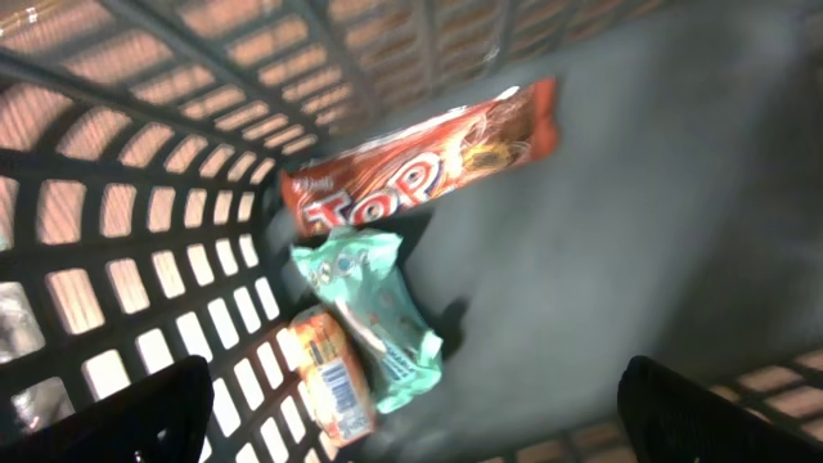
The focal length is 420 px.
1. Please say whether the teal pack located at 350,272 lies to the right of the robot's hand. (yes/no)
No
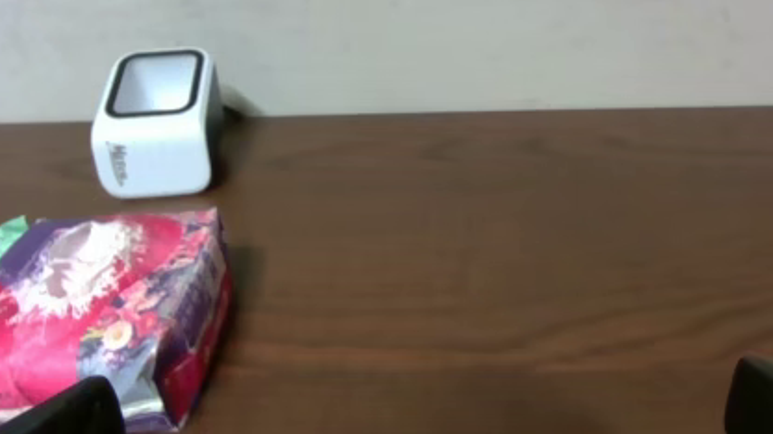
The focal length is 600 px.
2. Please say whether the white barcode scanner located at 160,115 lies to the right of the robot's hand. (yes/no)
No
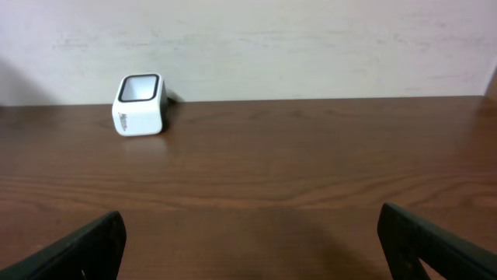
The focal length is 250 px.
3. Please say whether the white barcode scanner located at 140,101 lies to the right of the robot's hand. (yes/no)
No
